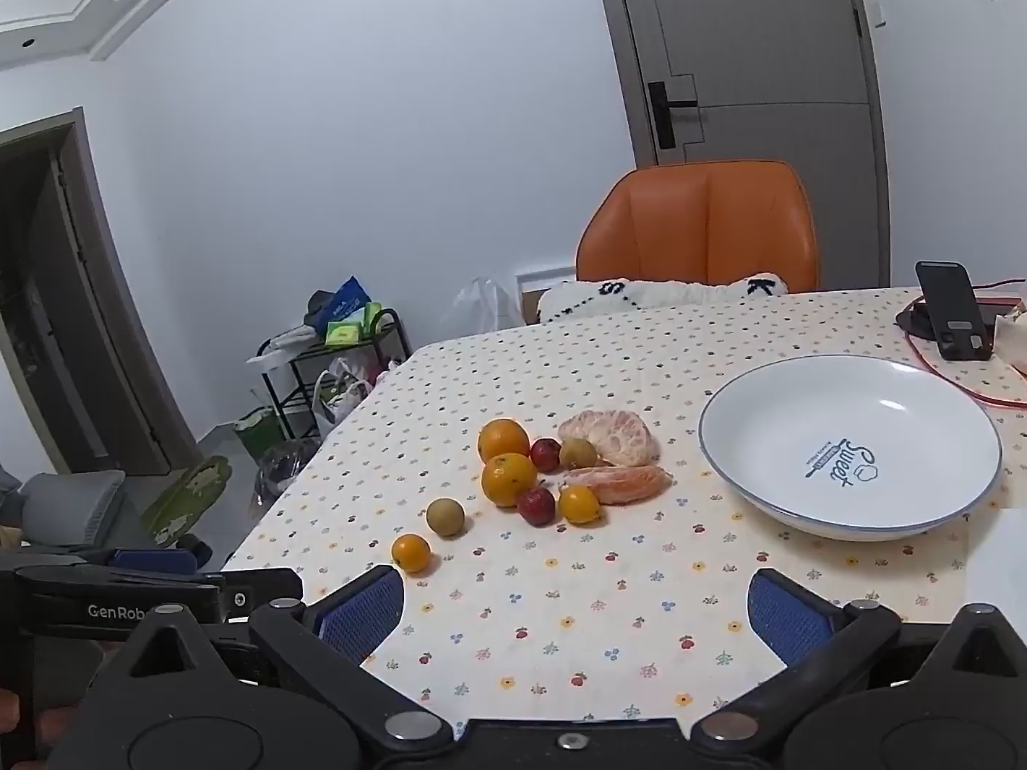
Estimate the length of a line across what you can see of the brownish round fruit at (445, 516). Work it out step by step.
True size ≈ 3.0 cm
Opposite edges: (438, 498), (454, 538)
Size in the image = √((454 - 438)² + (538 - 498)²) = 43 px
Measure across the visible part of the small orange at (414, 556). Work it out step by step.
True size ≈ 2.9 cm
Opposite edges: (396, 539), (428, 570)
Size in the image = √((428 - 396)² + (570 - 539)²) = 45 px
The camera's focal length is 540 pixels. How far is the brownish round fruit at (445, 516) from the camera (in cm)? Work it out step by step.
Depth = focal length × true size / size in the image = 540 × 3.0 / 43 = 37.7 cm
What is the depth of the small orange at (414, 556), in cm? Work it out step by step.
Depth = focal length × true size / size in the image = 540 × 2.9 / 45 = 34.8 cm
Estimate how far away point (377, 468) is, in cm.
46.4
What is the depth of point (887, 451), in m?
0.333
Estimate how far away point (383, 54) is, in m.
1.483
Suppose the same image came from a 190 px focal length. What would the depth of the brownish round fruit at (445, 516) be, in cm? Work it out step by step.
Depth = focal length × true size / size in the image = 190 × 3.0 / 43 = 13.3 cm
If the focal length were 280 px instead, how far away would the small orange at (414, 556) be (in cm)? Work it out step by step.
Depth = focal length × true size / size in the image = 280 × 2.9 / 45 = 18.0 cm
